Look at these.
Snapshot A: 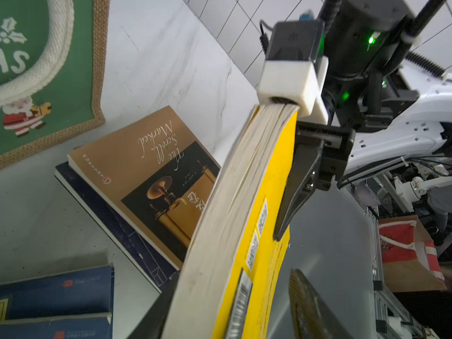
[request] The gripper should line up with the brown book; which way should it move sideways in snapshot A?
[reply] left
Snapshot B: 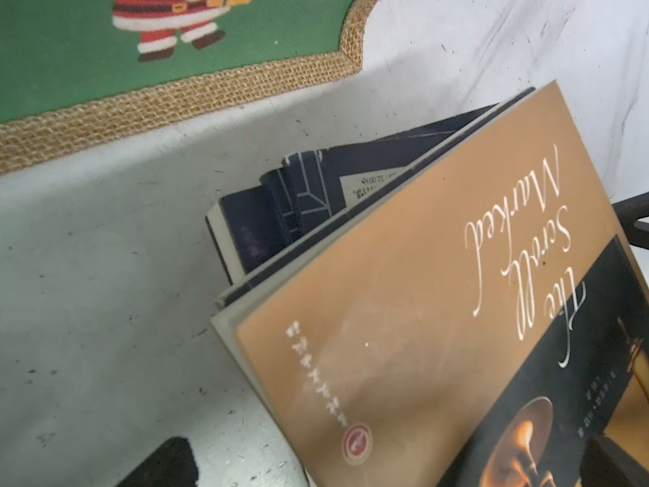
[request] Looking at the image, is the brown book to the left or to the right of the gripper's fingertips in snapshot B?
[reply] right
